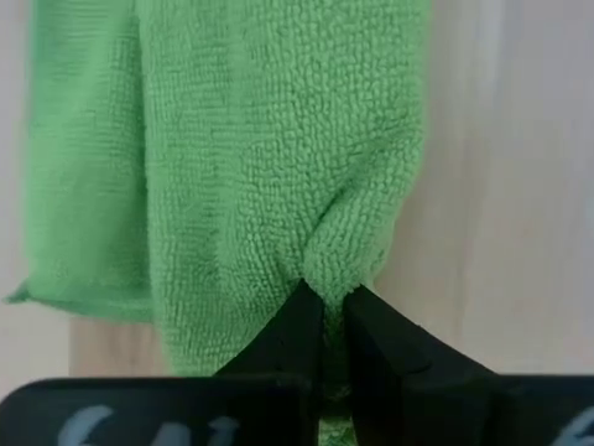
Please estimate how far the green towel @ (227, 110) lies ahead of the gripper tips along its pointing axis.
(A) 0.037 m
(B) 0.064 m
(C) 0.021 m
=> C
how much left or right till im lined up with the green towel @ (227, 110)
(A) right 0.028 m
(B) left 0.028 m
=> B
